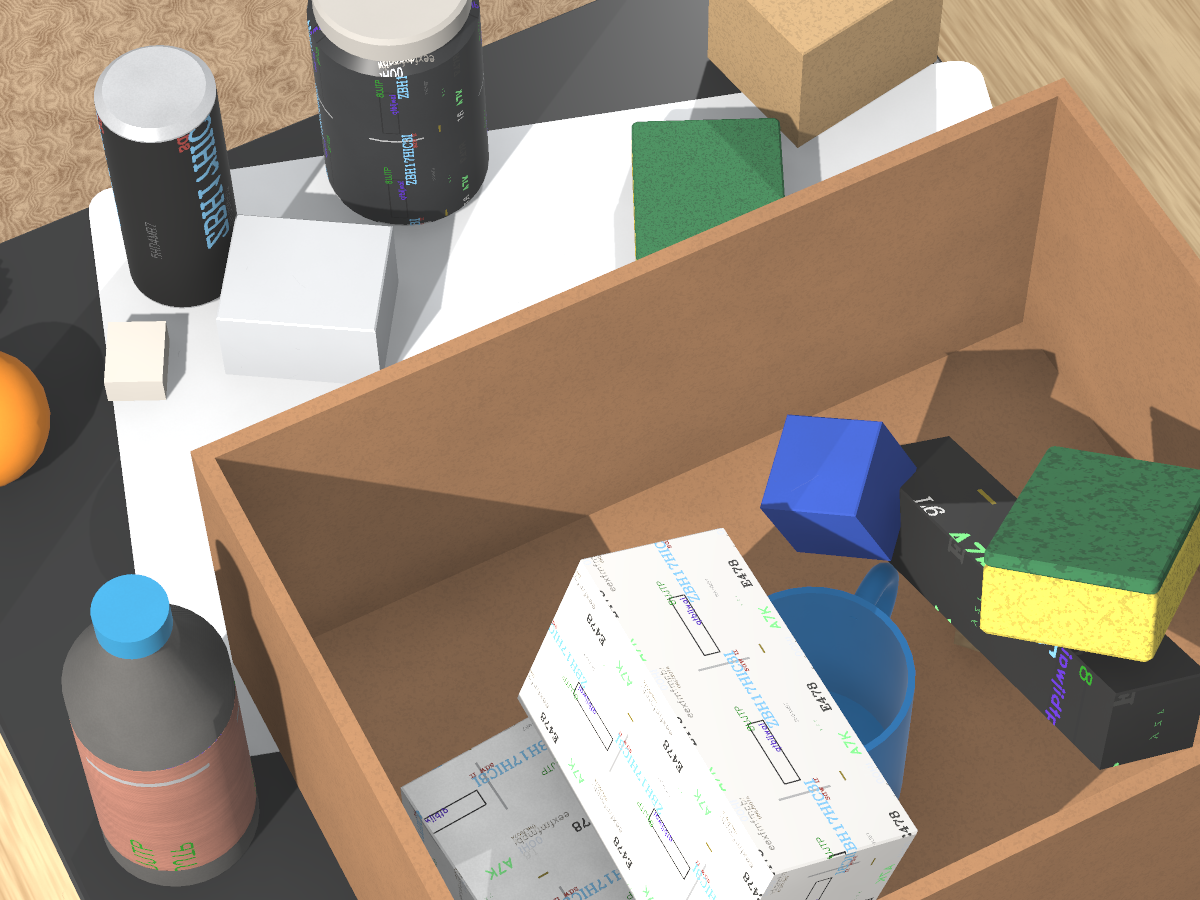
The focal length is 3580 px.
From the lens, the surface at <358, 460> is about 4.8 feet away.
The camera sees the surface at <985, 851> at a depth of 4.3 feet.
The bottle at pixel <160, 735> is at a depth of 4.5 feet.
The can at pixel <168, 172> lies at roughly 5.1 feet from the camera.
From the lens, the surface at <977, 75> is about 5.6 feet away.
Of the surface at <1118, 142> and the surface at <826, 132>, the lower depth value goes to the surface at <826, 132>.
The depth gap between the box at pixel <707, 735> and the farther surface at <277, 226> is 0.9 feet.
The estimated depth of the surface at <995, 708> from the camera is 5.0 feet.
